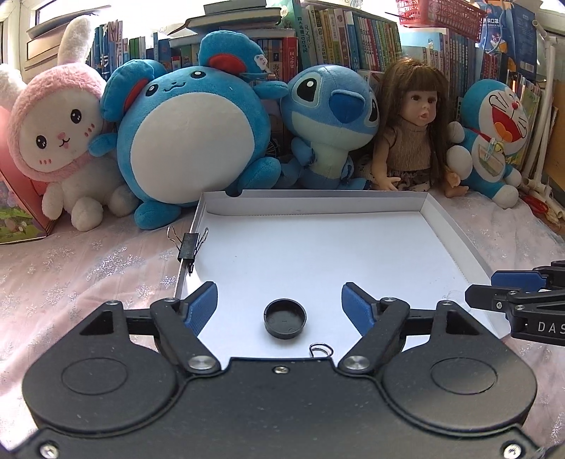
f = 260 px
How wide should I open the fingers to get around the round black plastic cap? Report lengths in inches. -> Approx. 1.3 inches.
